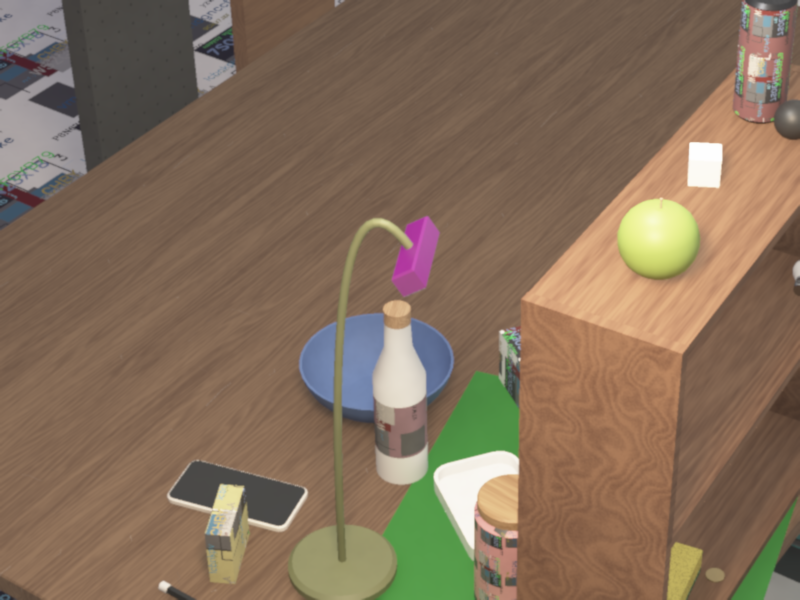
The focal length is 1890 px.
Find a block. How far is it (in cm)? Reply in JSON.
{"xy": [704, 164], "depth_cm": 179.7}
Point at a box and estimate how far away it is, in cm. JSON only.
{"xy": [227, 534], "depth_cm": 201.6}
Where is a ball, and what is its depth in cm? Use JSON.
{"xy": [788, 119], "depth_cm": 184.9}
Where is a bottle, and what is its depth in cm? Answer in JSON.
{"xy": [399, 401], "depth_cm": 210.4}
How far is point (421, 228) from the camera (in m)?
1.81
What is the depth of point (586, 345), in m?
1.66
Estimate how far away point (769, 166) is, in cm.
183.7
